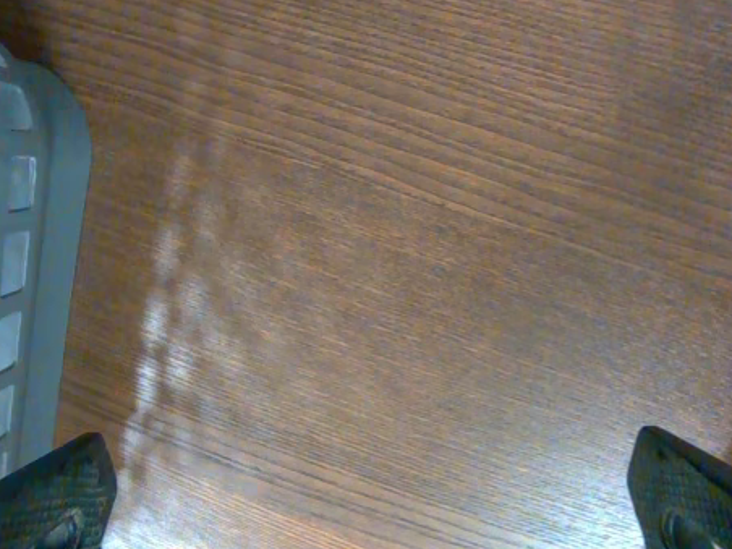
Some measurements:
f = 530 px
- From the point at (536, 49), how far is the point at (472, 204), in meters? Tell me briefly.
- From the point at (536, 49) to the point at (472, 204) it is 0.066 m.
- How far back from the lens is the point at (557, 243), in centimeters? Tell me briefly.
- The point at (557, 243) has a depth from the camera of 21.7 cm.
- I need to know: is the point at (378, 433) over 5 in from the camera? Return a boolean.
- true
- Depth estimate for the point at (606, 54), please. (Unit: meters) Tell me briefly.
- The distance from the camera to the point at (606, 54) is 0.199 m.
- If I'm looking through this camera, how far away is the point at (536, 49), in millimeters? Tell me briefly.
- Measured from the camera, the point at (536, 49) is 205 mm away.
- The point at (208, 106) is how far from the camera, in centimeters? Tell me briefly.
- The camera sees the point at (208, 106) at a depth of 24.2 cm.
